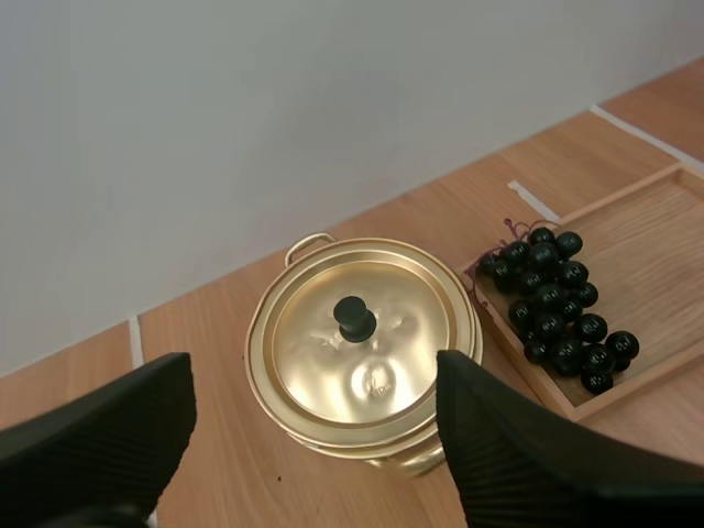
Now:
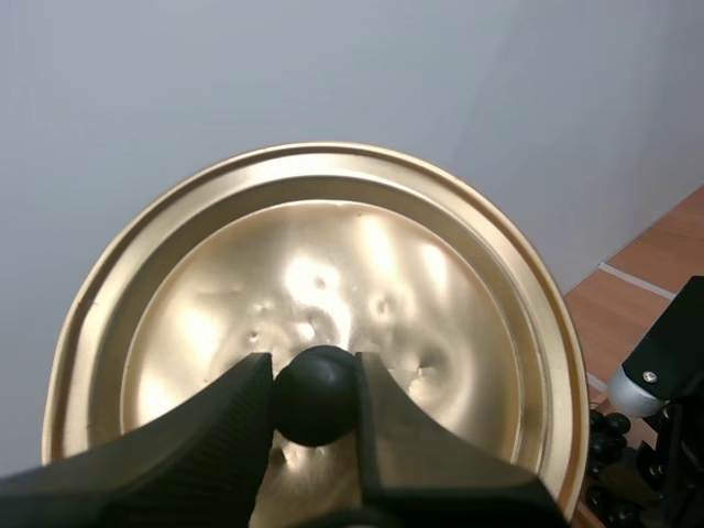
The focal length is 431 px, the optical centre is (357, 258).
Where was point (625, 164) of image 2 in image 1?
out of view
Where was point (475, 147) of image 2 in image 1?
out of view
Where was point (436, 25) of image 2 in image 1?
out of view
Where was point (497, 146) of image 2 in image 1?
out of view
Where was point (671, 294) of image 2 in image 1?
[663, 143]
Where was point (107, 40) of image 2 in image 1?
out of view
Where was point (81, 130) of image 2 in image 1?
out of view
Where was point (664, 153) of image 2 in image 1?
out of view
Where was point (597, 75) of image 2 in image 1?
out of view
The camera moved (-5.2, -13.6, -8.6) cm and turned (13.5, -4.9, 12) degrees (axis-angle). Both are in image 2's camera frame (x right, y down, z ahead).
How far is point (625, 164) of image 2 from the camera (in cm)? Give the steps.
In image 1: out of view, so can't triangulate
Depth ≈ 57.1 cm
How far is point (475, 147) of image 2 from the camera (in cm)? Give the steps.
In image 1: out of view, so can't triangulate
Depth ≈ 45.2 cm
